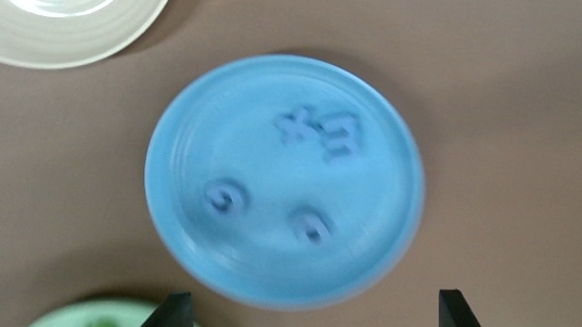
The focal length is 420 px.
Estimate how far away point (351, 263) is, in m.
0.336
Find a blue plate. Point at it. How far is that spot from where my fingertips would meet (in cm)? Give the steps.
Where the fingertips would meet: pixel (316, 299), depth ≈ 16.4 cm
Blue plate: pixel (374, 190), depth ≈ 32.3 cm
Ahead = object depth - fingertip depth = 32.3 - 16.4 = 15.9 cm
Right of the fingertips ≈ 3.4 cm
Down from the fingertips ≈ -2.7 cm
Straight-line distance = sqrt(ahead^2 + right^2 + down^2) = sqrt(15.9^2 + 3.4^2 + (-2.7)^2) = 16.5 cm
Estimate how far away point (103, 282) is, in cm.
35.4
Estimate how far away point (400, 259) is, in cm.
35.5
